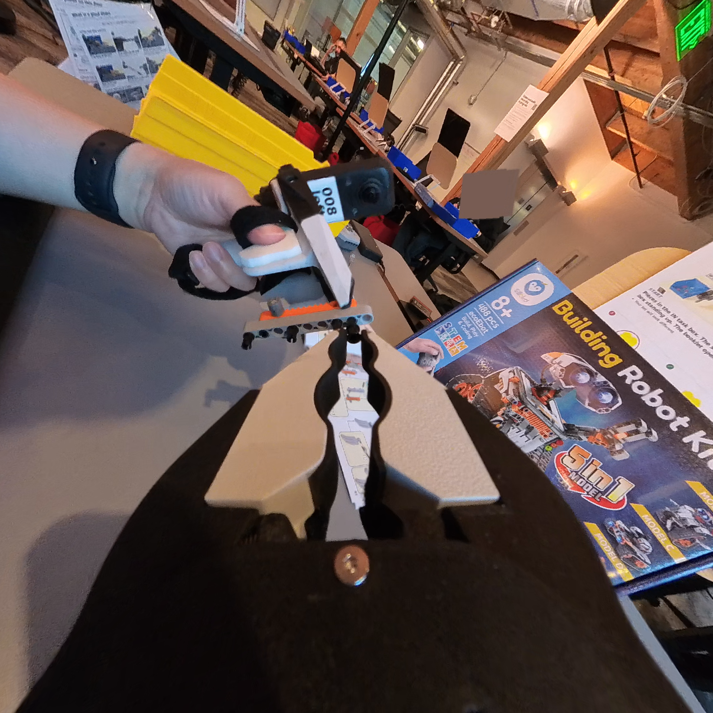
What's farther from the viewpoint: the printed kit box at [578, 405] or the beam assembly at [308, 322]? The printed kit box
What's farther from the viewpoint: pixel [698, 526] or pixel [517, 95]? Pixel [517, 95]
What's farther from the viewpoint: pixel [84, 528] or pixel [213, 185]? Pixel [213, 185]
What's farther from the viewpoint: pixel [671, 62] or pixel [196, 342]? Pixel [671, 62]
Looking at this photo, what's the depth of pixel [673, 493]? About 26 cm
